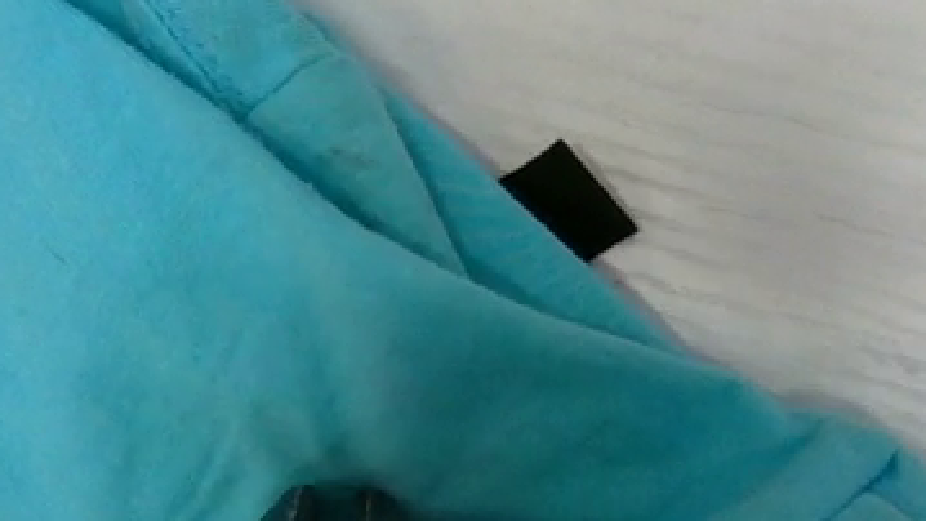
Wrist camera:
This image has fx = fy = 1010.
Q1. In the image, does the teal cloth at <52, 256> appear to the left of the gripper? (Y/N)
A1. Y

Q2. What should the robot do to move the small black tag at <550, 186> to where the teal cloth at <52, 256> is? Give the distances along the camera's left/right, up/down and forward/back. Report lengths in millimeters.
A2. left by 73, down by 6, forward by 22

